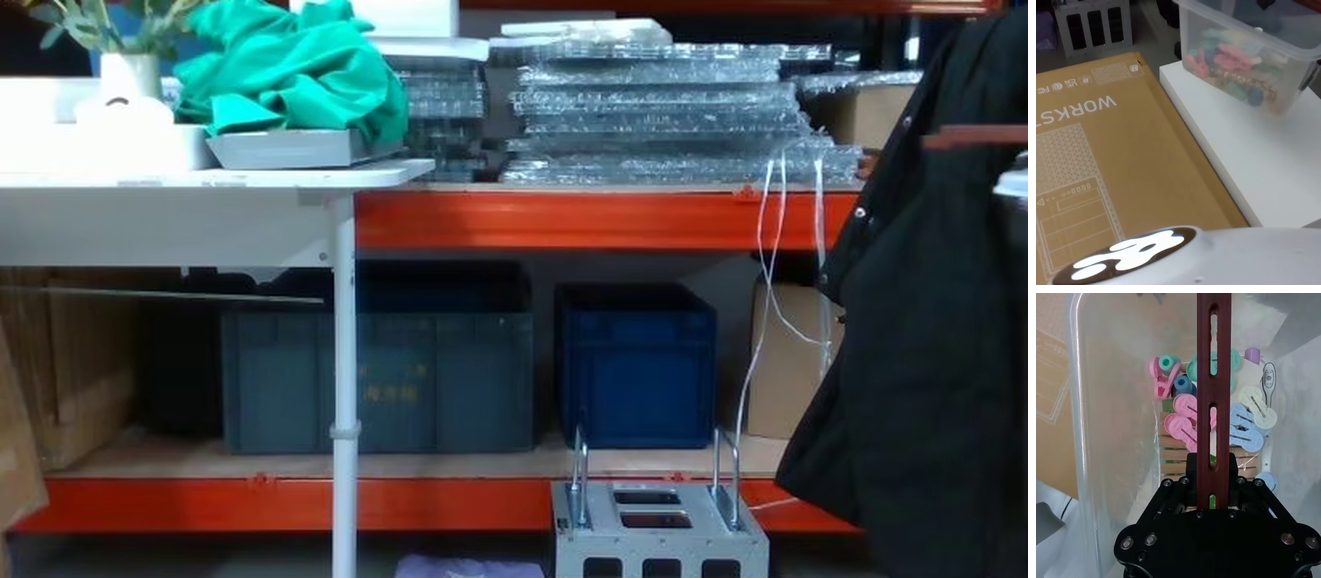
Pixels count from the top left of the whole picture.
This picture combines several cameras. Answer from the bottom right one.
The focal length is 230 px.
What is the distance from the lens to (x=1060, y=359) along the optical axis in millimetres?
503

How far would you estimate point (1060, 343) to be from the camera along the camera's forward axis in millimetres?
497

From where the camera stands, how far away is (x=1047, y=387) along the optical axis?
51.5cm

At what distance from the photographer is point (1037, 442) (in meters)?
0.54

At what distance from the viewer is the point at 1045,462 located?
1.764 ft

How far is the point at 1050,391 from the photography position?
0.52 m

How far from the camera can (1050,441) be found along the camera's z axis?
53.1 cm

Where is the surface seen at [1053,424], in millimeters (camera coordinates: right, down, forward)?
(-273, -24, 526)

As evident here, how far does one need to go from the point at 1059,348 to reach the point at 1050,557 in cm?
46.9

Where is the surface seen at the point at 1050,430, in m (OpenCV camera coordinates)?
(-0.281, -0.011, 0.528)

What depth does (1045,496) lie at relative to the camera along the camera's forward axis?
0.69 metres

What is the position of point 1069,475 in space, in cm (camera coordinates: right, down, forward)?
(-24.4, 9.1, 53.5)

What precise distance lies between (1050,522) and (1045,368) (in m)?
0.34

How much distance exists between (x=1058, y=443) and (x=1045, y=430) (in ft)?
0.14

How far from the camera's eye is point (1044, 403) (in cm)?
52.2
